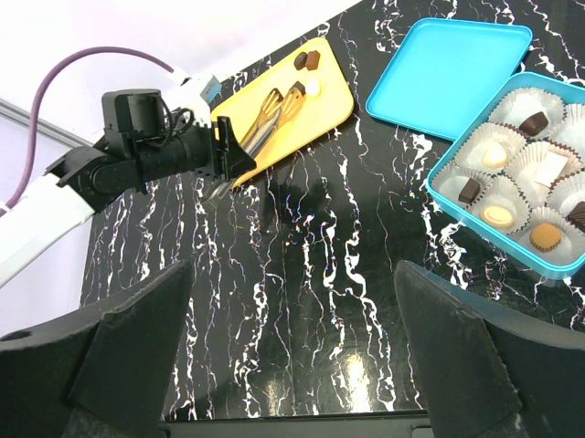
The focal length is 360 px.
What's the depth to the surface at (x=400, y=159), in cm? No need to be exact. 54 centimeters
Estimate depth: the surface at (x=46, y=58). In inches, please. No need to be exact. 30 inches
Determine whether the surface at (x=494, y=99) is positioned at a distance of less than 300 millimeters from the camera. No
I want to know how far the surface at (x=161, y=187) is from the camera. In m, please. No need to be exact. 0.83 meters
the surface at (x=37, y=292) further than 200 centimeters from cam No
